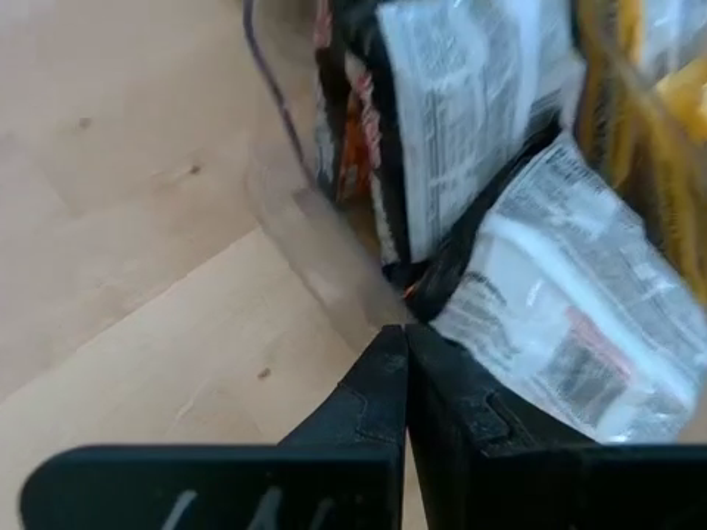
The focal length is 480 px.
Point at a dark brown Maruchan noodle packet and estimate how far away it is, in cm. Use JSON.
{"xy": [429, 293], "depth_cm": 19.1}
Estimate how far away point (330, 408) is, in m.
0.067
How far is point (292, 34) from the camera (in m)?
0.258
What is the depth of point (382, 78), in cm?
14.9
